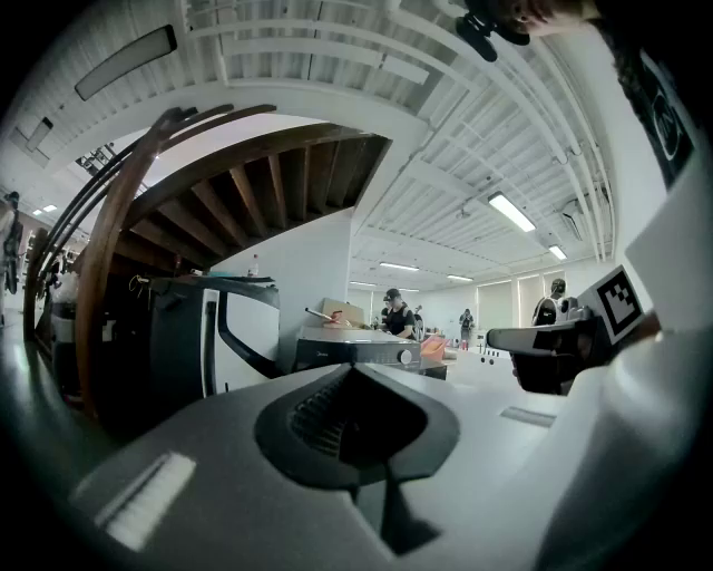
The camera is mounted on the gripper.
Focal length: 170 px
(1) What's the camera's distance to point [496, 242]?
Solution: 3.12 m
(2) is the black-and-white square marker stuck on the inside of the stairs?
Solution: No, it's on the right side of the view, away from the stairs.
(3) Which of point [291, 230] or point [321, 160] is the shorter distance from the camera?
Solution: point [321, 160]
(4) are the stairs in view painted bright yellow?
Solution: No, they're dark brown.
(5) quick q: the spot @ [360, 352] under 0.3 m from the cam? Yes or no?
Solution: no
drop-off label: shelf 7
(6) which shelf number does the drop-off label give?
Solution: Shelf 7
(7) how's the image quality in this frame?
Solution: Fisheye distortion, dark edges, a bit soft
